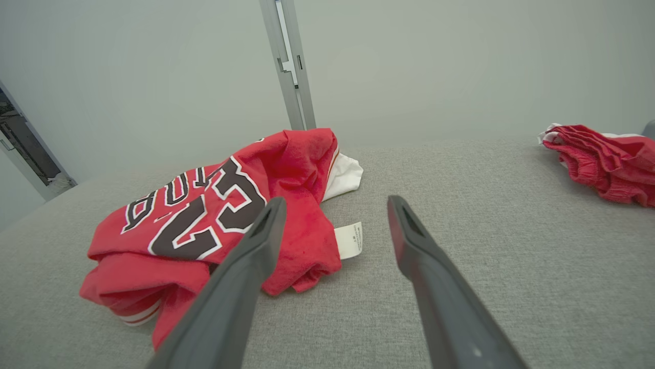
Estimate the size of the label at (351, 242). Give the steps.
Physical span: about 2.6 cm
Opposite edges: (347, 225), (354, 256)
Span in the image = sqrt((354 - 347)^2 + (256 - 225)^2) = 32 px
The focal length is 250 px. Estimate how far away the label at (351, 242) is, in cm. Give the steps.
Depth = focal length * physical span / span in the image = 250 * 2.6 / 32 = 20.3 cm
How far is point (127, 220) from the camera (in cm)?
21.7
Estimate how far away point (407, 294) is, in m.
0.196
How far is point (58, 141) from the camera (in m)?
0.890
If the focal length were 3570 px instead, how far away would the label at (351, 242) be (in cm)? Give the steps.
Depth = focal length * physical span / span in the image = 3570 * 2.6 / 32 = 290.1 cm
